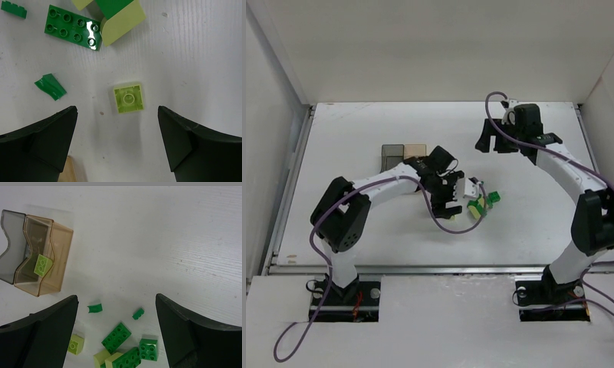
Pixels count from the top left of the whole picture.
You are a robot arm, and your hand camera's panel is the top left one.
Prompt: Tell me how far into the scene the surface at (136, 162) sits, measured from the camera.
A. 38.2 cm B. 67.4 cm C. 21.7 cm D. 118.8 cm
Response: C

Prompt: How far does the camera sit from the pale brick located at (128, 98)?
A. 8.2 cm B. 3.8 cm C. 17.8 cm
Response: C

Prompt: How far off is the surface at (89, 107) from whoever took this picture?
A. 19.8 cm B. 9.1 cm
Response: A

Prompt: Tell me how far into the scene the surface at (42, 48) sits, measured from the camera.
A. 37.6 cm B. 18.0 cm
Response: B

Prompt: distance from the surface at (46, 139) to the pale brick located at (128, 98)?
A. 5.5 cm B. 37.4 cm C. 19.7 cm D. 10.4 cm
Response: D

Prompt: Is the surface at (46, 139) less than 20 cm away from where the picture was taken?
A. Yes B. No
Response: A

